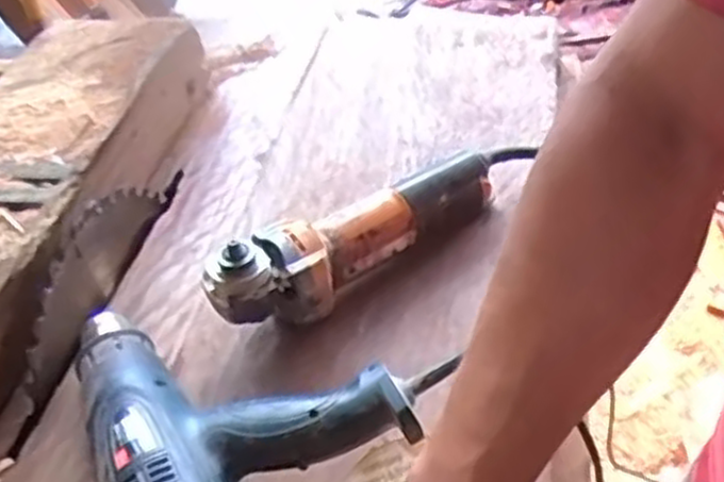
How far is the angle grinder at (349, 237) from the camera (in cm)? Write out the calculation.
Edges: (202, 283), (536, 155)
Physical size: about 30.9 cm
Size in the image = sqrt((536 - 202)^2 + (283 - 155)^2) = 358 px
Focal length: about 800 px
Distance = focal length * physical size / size in the image = 800 * 30.9 / 358 = 69.1 cm
